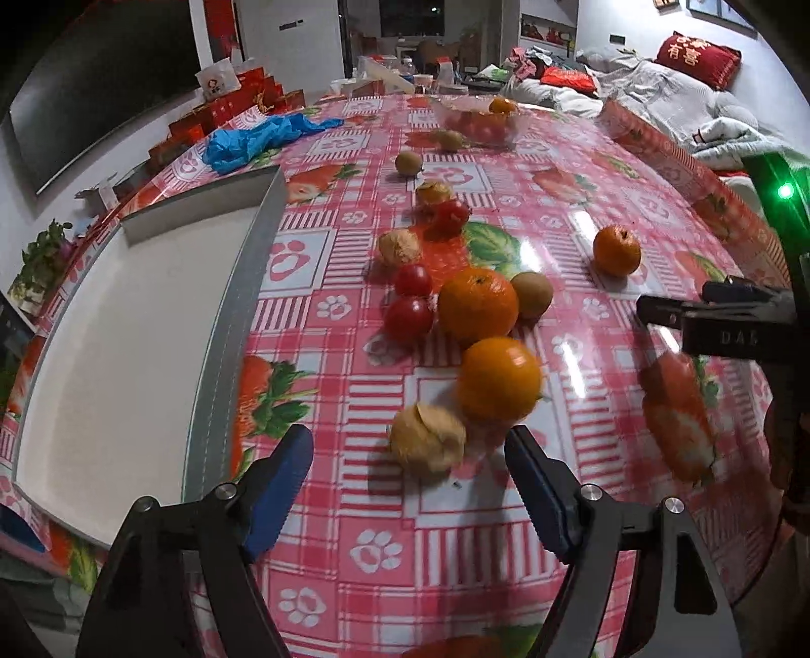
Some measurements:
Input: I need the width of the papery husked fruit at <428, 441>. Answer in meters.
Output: 0.028 meters.
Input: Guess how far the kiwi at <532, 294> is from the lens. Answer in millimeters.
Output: 151 millimeters.
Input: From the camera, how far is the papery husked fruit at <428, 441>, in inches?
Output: 4.2 inches.
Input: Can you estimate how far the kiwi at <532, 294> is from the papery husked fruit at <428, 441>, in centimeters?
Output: 9.3 centimeters.
